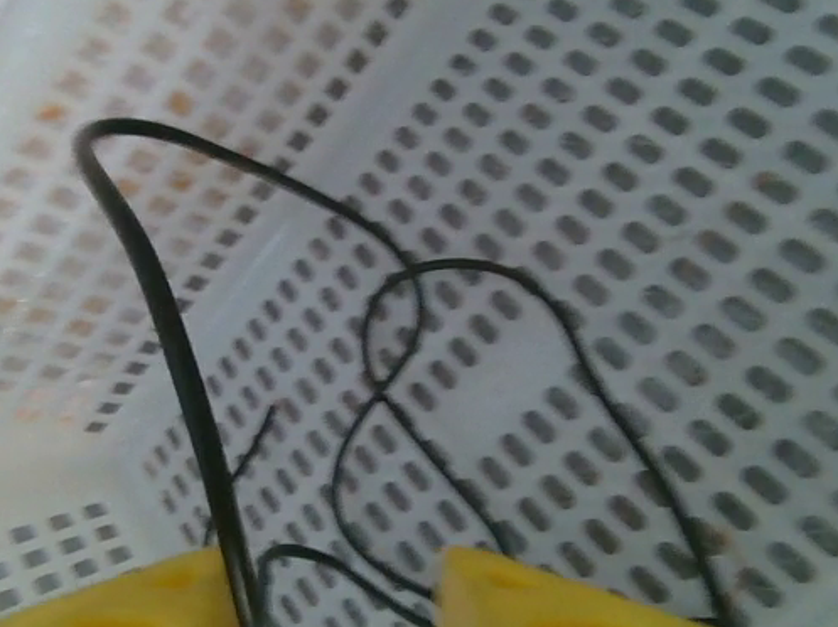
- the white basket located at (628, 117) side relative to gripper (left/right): right
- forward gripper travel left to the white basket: 4.8 in
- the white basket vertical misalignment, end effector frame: 1.8 in up
